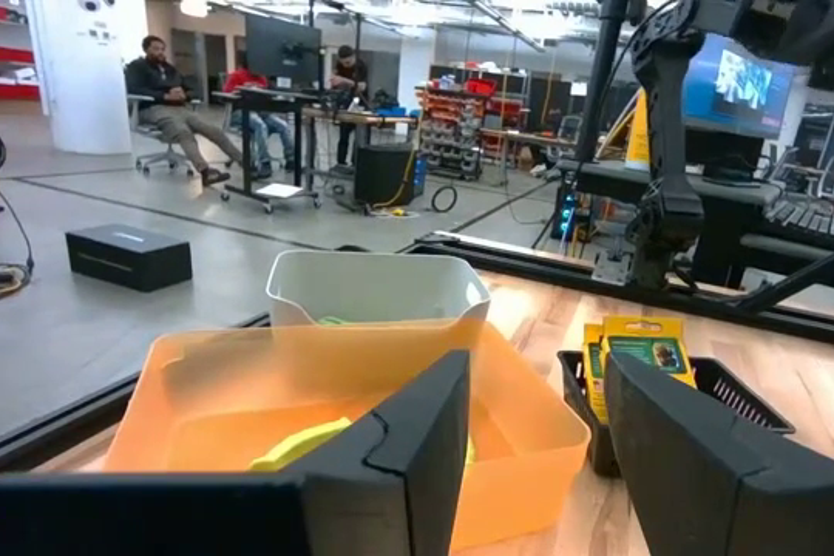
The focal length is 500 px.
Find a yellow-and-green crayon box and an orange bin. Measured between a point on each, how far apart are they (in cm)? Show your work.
Yellow-and-green crayon box: pixel (644, 337), depth ≈ 41.3 cm
Orange bin: pixel (238, 386), depth ≈ 37.8 cm
Offset in the image plane ≈ 32.1 cm
Depth offset = 41.3 - 37.8 = 3.5 cm
Distance = √(offset in the image plane² + depth offset²) = √(32.1² + 3.5²) = 32.3 cm
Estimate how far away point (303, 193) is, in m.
3.42
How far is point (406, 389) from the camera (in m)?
0.08
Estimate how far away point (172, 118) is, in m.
3.55
